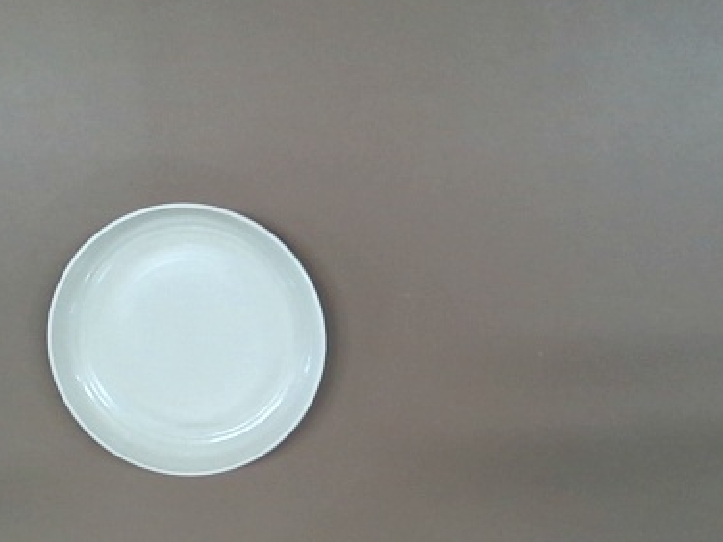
Query: What distance is the beige plate at pixel (x=189, y=337) from the camera at? Roughly is fine.
Result: ~54 centimeters.
Query: Estimate how far from the lens the surface at (x=614, y=18) is. Roughly is fine.
Result: ~54 centimeters.
Query: Between the surface at (x=183, y=293) and the beige plate at pixel (x=189, y=337), how far is it? Roughly is fine.
Result: ~3 centimeters.
Query: Tell me the distance from the camera to the surface at (x=466, y=300). Roughly is fine.
Result: ~56 centimeters.
Query: How far off is the surface at (x=687, y=320) from whoever took this picture? Roughly is fine.
Result: ~57 centimeters.
